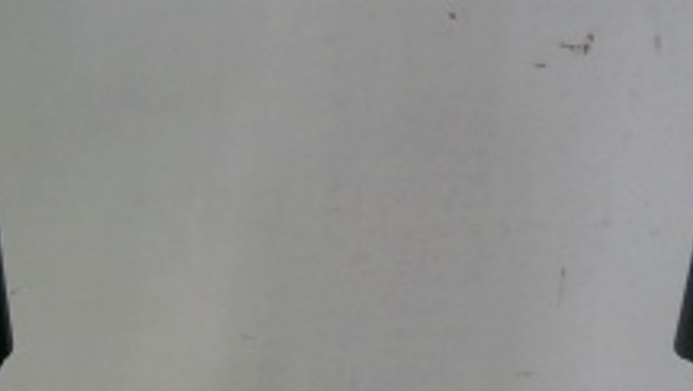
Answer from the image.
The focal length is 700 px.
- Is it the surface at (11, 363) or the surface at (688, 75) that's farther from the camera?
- the surface at (688, 75)
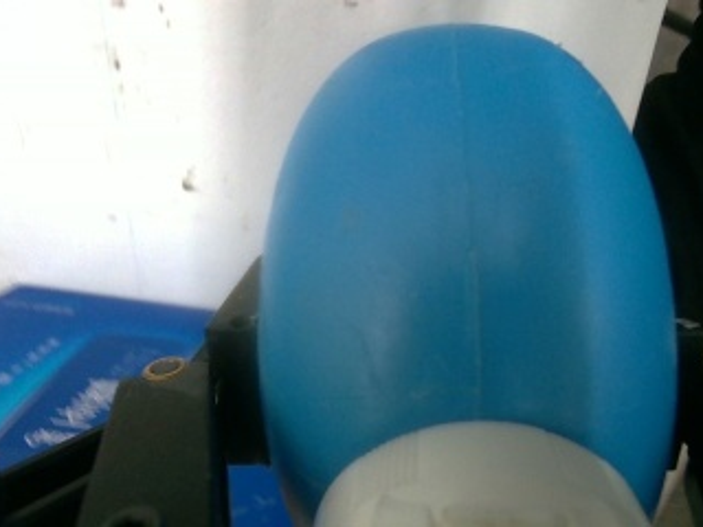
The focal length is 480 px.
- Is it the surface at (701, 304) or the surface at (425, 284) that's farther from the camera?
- the surface at (701, 304)
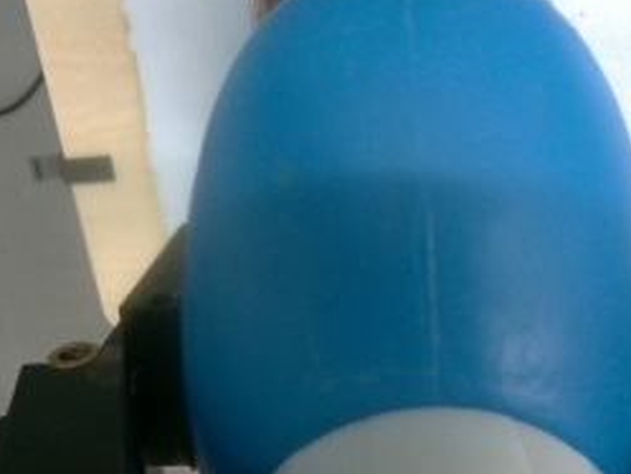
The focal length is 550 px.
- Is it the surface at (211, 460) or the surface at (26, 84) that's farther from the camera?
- the surface at (26, 84)
